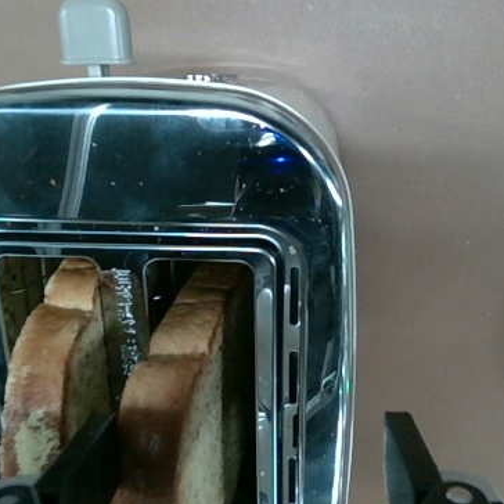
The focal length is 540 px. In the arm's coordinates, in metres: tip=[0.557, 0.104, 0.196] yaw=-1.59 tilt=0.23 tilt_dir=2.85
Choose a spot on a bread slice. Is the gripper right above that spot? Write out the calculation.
Bread slice: pixel (180, 423)
Going straight down, the gripper lands at: (259, 386)
Offset right in the image: about -0.017 m
Offset up in the image: about 0.012 m (as if seen from straight overhead; perspective puts the point's pixel below the landing spot)
Image right, in the arm's axes = (cos(yaw), sin(yaw)) = (cos(-1.59), sin(-1.59)) = (-0.019, -1.000)
Image up, in the arm's axes = (-sin(yaw), cos(yaw)) = (1.000, -0.019)
Move = offset right * image right + offset up * image up = -0.017 * (-0.019, -1.000) + 0.012 * (1.000, -0.019) = (0.012, 0.017) m
New position = tip + move = (0.557, 0.104) + (0.012, 0.017) = (0.569, 0.121) m
Length of the move = sqrt(0.012^2 + 0.017^2) = 0.021 m
Lined up (within 0.02 m)? 0.021 >= 0.02, so no
